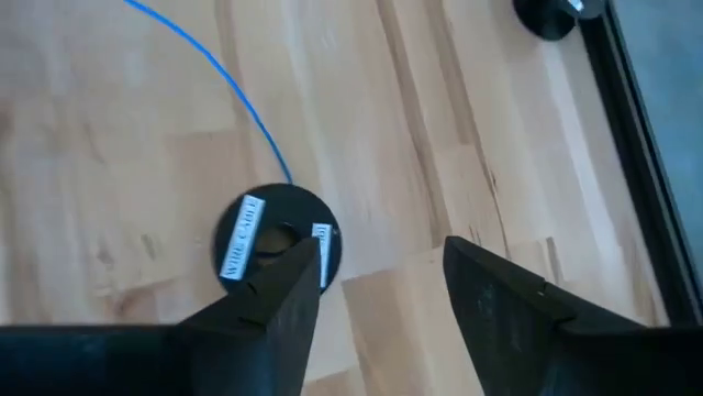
Within 3.7 cm, is the end effector aimed at the small black round puck seen at (280, 238)? Answer yes or no.
=> no
How far in front of the tool tip does the small black round puck seen at (280, 238) sit along the approach axis, ignoring sideways offset (centimeters)? Just the number.
=> 8.6
